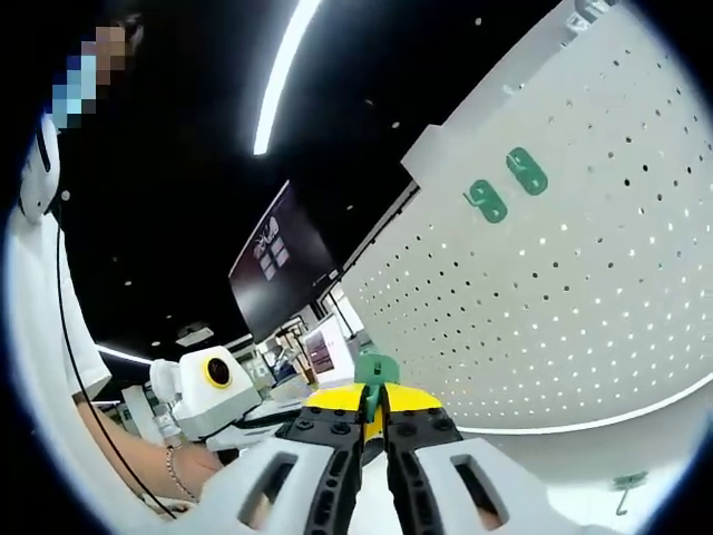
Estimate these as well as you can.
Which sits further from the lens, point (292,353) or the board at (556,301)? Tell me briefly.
I'd go with point (292,353).
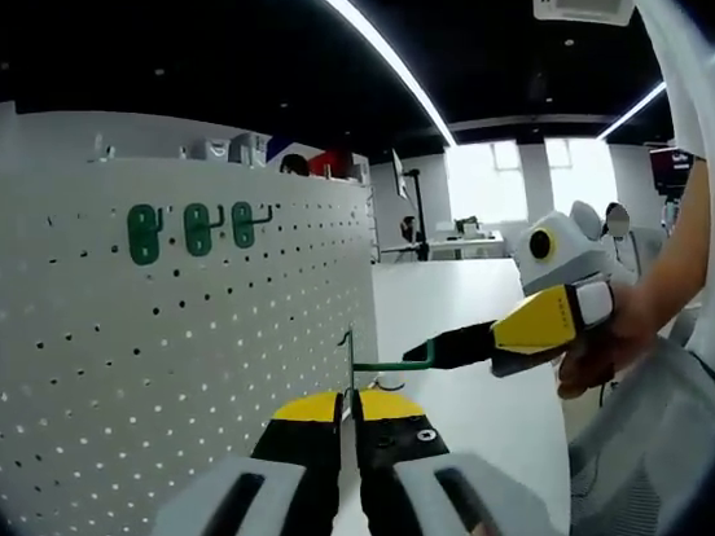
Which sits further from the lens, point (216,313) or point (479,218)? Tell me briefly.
I'd go with point (479,218).
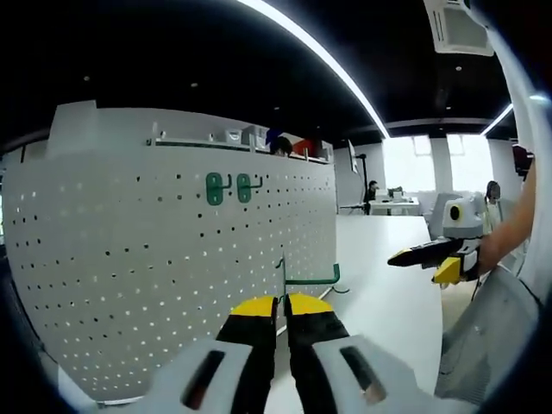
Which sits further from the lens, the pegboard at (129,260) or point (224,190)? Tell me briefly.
I'd go with point (224,190).
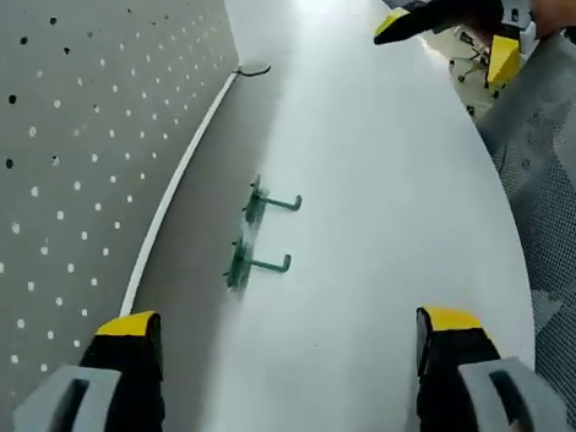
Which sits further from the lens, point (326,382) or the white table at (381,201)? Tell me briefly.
I'd go with the white table at (381,201).
